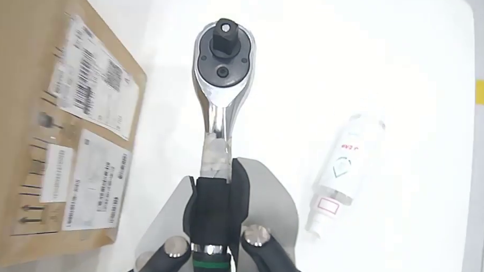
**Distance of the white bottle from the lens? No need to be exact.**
0.28 m

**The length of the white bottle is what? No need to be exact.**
0.15 m

